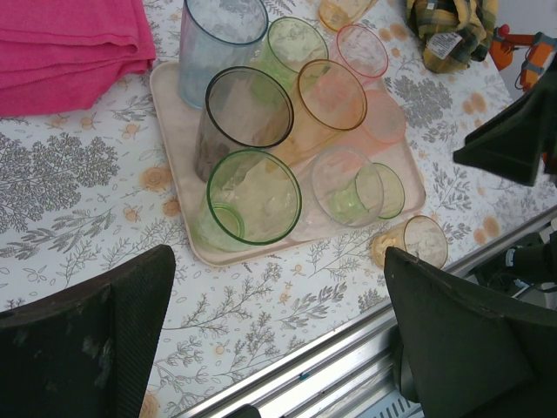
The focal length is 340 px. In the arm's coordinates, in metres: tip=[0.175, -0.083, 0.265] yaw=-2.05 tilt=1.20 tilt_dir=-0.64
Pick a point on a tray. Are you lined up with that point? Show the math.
Tray: pixel (178, 117)
Going straight down, the gripper lands at: (192, 291)
Offset right in the picture ≈ -0.033 m
Offset up in the picture ≈ 0.211 m
Picture right, in the arm's axes = (cos(yaw), sin(yaw)) = (cos(-2.05), sin(-2.05)) = (-0.461, -0.887)
Picture up, in the arm's axes = (-sin(yaw), cos(yaw)) = (0.887, -0.461)
Move = offset right * picture right + offset up * picture up = -0.033 * (-0.461, -0.887) + 0.211 * (0.887, -0.461) = (0.202, -0.068) m
Target = tip + move = (0.175, -0.083) + (0.202, -0.068) = (0.377, -0.151) m
Length of the move = sqrt(0.202^2 + (-0.068)^2) = 0.213 m
Lined up (within 0.02 m)? 0.213 >= 0.02, so no
